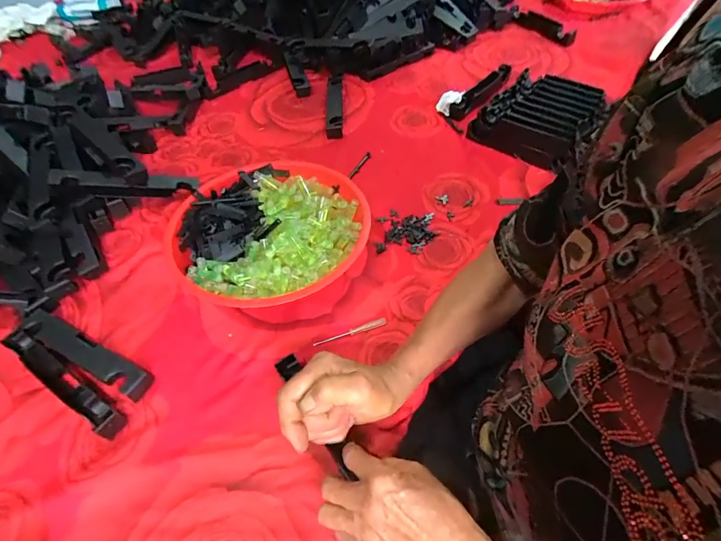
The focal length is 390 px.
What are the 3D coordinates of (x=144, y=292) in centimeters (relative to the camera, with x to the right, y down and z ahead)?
(-28.9, 3.0, 52.4)

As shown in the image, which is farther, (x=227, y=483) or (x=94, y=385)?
(x=94, y=385)

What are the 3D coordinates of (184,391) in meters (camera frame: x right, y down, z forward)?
(-0.194, 0.134, 0.435)

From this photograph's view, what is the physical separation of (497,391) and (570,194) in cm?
22.2

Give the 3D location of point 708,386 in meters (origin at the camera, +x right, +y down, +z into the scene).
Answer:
(0.150, 0.050, 0.169)

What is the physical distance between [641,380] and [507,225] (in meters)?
0.208

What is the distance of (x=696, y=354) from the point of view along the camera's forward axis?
175mm

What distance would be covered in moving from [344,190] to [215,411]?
319 mm

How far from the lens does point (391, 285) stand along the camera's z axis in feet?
1.707

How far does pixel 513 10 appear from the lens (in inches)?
38.97

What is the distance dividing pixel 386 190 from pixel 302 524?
1.525 feet

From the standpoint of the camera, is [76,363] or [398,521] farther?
[76,363]

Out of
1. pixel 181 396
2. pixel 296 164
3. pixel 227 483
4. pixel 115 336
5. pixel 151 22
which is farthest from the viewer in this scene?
pixel 151 22

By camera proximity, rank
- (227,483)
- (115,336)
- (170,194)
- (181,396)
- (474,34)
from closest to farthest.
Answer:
(227,483) < (181,396) < (115,336) < (170,194) < (474,34)

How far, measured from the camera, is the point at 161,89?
0.865m

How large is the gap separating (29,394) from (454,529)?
1.564 feet

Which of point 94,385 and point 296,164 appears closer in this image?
point 94,385

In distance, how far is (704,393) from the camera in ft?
0.560

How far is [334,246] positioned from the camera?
50.4 cm

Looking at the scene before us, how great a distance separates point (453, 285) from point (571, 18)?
94.1cm

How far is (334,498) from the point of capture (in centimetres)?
31.3

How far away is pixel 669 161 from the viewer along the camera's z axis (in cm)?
22.1

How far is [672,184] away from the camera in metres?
0.215
